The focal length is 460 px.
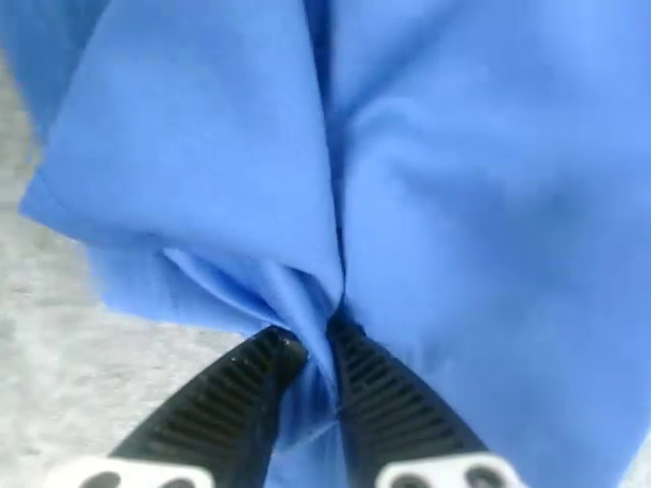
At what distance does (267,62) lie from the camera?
0.339ft

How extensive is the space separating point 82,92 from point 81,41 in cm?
1.1

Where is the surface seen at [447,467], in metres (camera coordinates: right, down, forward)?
(0.018, 0.036, 0.074)

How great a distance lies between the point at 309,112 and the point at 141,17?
42mm

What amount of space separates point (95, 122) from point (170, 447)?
7.7 cm

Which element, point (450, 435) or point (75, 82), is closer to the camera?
point (450, 435)

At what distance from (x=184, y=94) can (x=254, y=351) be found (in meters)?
0.063

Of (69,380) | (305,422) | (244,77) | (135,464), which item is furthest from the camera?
(69,380)

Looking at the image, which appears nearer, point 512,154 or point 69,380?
point 512,154

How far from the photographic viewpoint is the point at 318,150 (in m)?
0.111

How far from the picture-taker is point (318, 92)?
0.360 feet

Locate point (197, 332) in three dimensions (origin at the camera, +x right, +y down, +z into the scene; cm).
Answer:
(-4.3, 2.8, 14.4)

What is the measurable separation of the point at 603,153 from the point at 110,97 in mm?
124

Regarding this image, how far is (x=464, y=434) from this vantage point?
0.084 m

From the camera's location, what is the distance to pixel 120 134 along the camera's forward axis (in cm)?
11.1

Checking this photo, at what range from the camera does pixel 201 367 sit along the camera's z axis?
0.492ft

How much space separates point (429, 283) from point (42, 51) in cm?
11.2

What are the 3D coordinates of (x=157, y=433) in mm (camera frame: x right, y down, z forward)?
(-32, 34, 83)

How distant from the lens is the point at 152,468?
0.236 feet

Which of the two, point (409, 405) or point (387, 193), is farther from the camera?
point (387, 193)

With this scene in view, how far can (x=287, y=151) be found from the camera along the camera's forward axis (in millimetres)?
110

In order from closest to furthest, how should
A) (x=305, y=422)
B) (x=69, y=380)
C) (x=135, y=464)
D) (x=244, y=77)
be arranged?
(x=135, y=464) → (x=244, y=77) → (x=305, y=422) → (x=69, y=380)

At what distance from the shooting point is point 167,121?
110 mm
